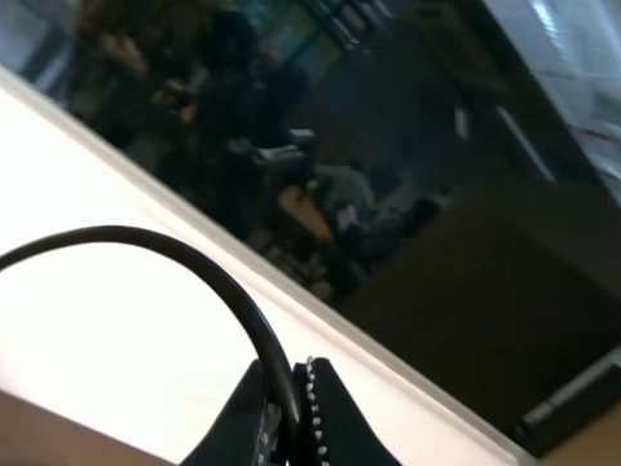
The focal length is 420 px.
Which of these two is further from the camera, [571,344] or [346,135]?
[346,135]

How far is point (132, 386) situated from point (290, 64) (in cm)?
111.8

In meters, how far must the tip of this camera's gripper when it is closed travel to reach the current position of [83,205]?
0.48

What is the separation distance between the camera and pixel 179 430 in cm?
67.0

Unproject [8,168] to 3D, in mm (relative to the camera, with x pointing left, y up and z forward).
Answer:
(343, 73, 457)

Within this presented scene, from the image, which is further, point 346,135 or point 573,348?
point 346,135

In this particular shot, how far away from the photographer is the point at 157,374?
61.4 cm

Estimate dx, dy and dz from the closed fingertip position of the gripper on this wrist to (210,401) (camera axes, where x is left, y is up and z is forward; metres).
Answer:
(0.154, -0.233, 0.561)

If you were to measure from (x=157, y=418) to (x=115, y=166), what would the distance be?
15.95 inches

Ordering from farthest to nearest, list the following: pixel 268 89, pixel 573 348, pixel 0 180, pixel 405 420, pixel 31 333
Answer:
pixel 268 89, pixel 573 348, pixel 405 420, pixel 31 333, pixel 0 180

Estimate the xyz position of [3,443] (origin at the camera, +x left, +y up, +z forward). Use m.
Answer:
(0.403, -0.276, 0.527)

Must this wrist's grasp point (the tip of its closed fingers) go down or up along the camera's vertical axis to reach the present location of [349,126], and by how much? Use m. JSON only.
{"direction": "up", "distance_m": 0.408}

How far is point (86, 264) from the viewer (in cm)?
52.0

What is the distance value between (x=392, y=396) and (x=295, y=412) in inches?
28.22

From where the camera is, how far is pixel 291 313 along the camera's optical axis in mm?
613

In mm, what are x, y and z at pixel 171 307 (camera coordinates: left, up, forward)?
(192, -102, 570)

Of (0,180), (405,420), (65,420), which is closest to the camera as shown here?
(0,180)

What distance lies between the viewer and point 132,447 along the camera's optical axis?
2.190 feet

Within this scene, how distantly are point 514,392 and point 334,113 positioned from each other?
996 mm

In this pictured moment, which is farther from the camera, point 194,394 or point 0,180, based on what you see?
point 194,394

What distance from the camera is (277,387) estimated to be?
0.08 m

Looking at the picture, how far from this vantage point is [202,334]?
1.964 feet

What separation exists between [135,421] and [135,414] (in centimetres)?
1.5

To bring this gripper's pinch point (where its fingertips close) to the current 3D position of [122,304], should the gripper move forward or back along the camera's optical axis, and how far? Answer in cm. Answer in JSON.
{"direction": "forward", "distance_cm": 45.8}

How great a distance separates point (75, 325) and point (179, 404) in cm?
20.5

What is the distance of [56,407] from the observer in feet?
1.98

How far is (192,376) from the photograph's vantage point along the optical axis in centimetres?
62.7
